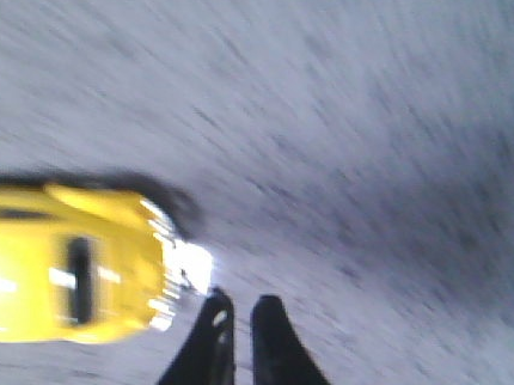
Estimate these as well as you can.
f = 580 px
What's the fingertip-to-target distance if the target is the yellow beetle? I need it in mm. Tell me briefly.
Estimated at 81mm.
